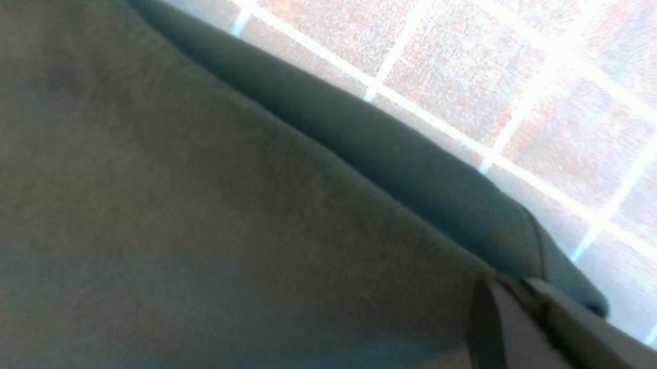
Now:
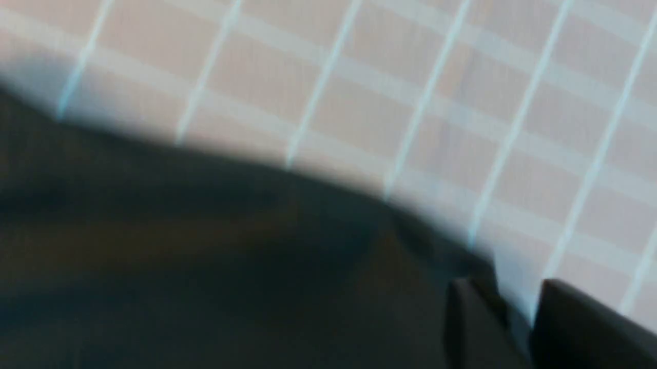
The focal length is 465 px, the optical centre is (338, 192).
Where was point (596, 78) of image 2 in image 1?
out of view
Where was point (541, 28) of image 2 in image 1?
out of view
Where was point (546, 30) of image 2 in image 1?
out of view
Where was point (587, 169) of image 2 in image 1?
out of view
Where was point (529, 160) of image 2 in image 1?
out of view
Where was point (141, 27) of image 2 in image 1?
out of view
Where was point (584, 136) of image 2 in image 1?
out of view
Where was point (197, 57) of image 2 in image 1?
out of view
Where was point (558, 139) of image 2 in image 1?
out of view
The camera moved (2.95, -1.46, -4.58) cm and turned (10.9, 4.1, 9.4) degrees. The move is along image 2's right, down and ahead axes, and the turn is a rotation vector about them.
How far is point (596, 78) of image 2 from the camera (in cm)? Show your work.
In image 1: out of view, so can't triangulate
Estimated depth ≈ 22.7 cm
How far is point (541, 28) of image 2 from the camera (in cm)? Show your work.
In image 1: out of view, so can't triangulate
Estimated depth ≈ 22.2 cm
